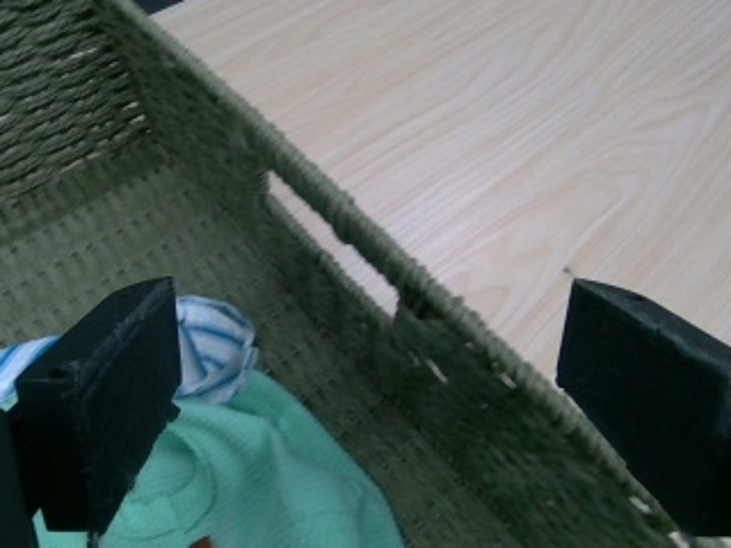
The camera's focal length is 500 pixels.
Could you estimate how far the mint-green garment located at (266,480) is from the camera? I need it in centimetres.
18.9

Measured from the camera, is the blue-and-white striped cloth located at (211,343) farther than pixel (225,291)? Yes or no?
No

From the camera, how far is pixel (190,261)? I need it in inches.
10.9

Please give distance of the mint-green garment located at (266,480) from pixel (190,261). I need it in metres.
0.138

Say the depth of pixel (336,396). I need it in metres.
0.243

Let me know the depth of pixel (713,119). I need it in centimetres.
38.0

